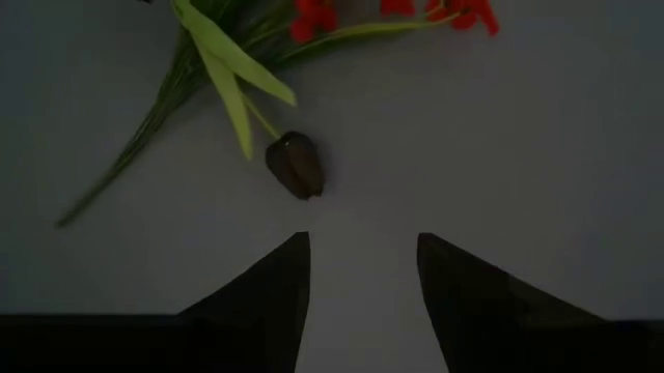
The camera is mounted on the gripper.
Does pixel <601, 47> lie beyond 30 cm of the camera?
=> No.
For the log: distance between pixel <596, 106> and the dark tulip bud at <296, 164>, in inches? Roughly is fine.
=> About 7 in.
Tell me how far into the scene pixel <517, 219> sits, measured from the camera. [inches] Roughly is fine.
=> 9 in from the camera.
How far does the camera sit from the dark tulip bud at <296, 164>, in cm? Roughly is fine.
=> Depth: 22 cm.
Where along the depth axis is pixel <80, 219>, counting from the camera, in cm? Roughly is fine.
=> About 30 cm from the camera.
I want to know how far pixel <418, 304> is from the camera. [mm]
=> It's 241 mm away.
